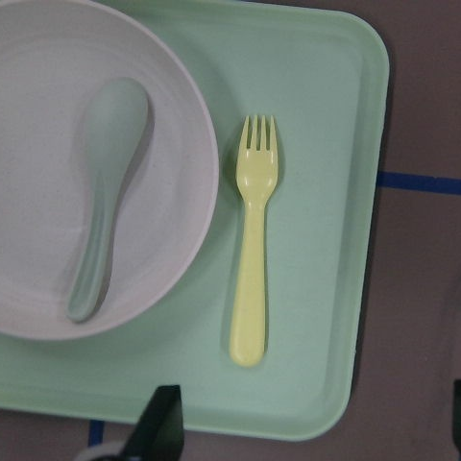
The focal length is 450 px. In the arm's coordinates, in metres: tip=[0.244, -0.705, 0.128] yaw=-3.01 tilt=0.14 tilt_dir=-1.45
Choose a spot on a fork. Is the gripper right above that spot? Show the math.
Fork: at (256, 162)
Spot straight below the gripper: (302, 328)
Gap right in the image ~ -0.026 m
Gap up in the image ~ 0.105 m
Image right, in the arm's axes = (cos(yaw), sin(yaw)) = (cos(-3.01), sin(-3.01)) = (-0.991, -0.131)
Image up, in the arm's axes = (-sin(yaw), cos(yaw)) = (0.131, -0.991)
Move = gap right * image right + gap up * image up = -0.026 * (-0.991, -0.131) + 0.105 * (0.131, -0.991) = (0.040, -0.101) m
Goal = tip + move = (0.244, -0.705) + (0.040, -0.101) = (0.284, -0.806) m
Length of the move = sqrt(0.040**2 + (-0.101)**2) = 0.109 m
Lined up (within 0.02 m)? 0.109 >= 0.02, so no
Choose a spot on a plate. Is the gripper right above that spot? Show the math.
Plate: at (43, 55)
Spot straight below the gripper: (302, 328)
Gap right in the image ~ -0.158 m
Gap up in the image ~ 0.175 m
Image right, in the arm's axes = (cos(yaw), sin(yaw)) = (cos(-3.01), sin(-3.01)) = (-0.991, -0.131)
Image up, in the arm's axes = (-sin(yaw), cos(yaw)) = (0.131, -0.991)
Move = gap right * image right + gap up * image up = -0.158 * (-0.991, -0.131) + 0.175 * (0.131, -0.991) = (0.180, -0.153) m
Goal = tip + move = (0.244, -0.705) + (0.180, -0.153) = (0.424, -0.858) m
Length of the move = sqrt(0.180**2 + (-0.153)**2) = 0.236 m
Lined up (within 0.02 m)? 0.236 >= 0.02, so no
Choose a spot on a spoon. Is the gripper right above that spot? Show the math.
Spoon: at (116, 112)
Spot straight below the gripper: (302, 328)
Gap right in the image ~ -0.113 m
Gap up in the image ~ 0.138 m
Image right, in the arm's axes = (cos(yaw), sin(yaw)) = (cos(-3.01), sin(-3.01)) = (-0.991, -0.131)
Image up, in the arm's axes = (-sin(yaw), cos(yaw)) = (0.131, -0.991)
Move = gap right * image right + gap up * image up = -0.113 * (-0.991, -0.131) + 0.138 * (0.131, -0.991) = (0.130, -0.122) m
Goal = tip + move = (0.244, -0.705) + (0.130, -0.122) = (0.374, -0.827) m
Length of the move = sqrt(0.130**2 + (-0.122)**2) = 0.178 m
Lined up (within 0.02 m)? 0.178 >= 0.02, so no
